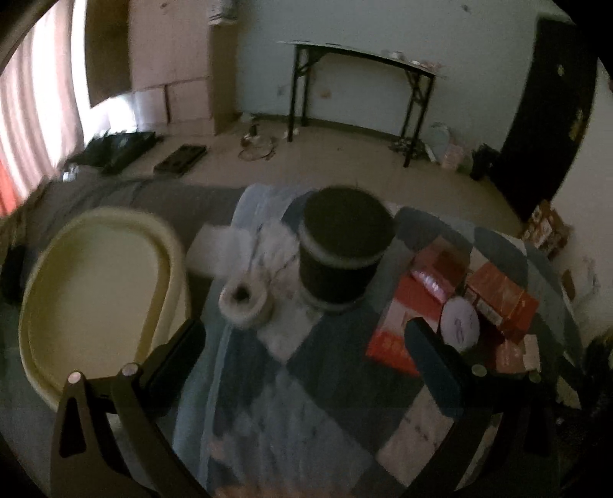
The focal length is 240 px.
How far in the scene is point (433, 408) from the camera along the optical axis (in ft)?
0.567

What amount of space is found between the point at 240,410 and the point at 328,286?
0.448 ft

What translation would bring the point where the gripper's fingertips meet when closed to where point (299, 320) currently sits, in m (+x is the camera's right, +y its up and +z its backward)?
(-0.005, -0.033, -0.094)

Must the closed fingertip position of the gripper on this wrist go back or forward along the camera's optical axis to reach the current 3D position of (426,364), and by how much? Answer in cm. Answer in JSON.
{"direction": "back", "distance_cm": 5.4}

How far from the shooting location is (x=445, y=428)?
0.157 meters

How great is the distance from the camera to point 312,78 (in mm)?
1517

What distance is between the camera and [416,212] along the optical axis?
337mm

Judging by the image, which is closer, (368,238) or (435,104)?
(368,238)

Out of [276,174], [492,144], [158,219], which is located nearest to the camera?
[158,219]

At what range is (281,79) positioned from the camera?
154.1cm

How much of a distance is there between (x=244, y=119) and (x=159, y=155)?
782mm

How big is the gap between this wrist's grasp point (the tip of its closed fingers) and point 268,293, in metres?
0.094

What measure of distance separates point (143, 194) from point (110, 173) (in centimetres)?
133.4

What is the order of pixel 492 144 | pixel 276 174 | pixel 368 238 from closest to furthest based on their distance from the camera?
pixel 368 238, pixel 276 174, pixel 492 144

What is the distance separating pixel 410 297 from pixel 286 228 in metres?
0.167

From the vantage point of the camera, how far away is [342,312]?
0.231 m

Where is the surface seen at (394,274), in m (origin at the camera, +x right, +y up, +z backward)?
(0.106, -0.027, -0.262)

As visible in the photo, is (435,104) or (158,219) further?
(435,104)

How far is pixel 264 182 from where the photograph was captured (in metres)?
1.195

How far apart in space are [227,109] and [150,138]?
67.2 centimetres

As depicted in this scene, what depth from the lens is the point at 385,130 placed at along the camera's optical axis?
5.721 feet

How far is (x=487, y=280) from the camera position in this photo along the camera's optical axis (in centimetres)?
21.6

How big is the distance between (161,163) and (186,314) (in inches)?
54.62

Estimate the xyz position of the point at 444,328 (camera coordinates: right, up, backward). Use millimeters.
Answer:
(138, -76, -193)

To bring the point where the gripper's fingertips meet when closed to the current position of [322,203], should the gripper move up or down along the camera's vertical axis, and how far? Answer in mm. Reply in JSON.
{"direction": "up", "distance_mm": 73}

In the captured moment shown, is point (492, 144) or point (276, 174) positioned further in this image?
point (492, 144)

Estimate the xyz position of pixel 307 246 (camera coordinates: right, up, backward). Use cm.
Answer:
(0.2, 0.4, -17.4)
